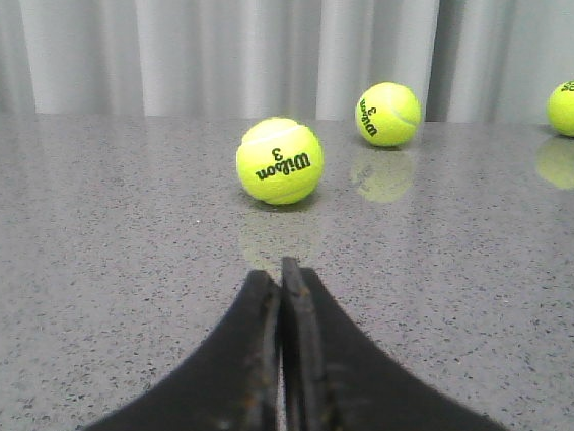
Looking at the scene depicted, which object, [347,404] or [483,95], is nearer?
[347,404]

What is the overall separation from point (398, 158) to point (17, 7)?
51.9cm

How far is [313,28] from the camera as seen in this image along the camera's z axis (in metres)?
0.632

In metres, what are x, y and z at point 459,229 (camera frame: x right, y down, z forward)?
(0.127, 0.010, 0.369)

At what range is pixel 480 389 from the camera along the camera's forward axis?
0.741 feet

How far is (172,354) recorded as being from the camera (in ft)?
0.803

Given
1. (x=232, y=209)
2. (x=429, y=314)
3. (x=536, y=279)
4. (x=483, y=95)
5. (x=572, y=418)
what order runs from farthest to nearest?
(x=483, y=95) → (x=232, y=209) → (x=536, y=279) → (x=429, y=314) → (x=572, y=418)

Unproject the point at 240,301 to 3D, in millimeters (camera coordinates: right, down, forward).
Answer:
(-10, 18, 104)

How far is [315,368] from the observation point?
79 millimetres

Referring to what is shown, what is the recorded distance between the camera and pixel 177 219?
38.2cm

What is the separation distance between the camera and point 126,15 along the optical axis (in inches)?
24.91

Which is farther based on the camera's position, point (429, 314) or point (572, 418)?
point (429, 314)

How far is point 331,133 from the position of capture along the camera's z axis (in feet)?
1.995

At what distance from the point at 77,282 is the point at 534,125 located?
0.580 meters

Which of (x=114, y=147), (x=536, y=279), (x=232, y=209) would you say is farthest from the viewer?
(x=114, y=147)

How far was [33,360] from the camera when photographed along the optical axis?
0.241m

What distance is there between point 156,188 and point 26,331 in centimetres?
20.2

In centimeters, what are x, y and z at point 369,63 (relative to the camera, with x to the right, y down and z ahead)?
(10.9, -20.1, 65.1)

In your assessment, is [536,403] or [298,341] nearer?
[298,341]

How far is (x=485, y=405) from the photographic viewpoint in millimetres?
218

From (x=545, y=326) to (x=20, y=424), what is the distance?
251mm

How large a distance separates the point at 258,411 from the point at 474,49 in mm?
664

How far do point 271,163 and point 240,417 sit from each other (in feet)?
1.040
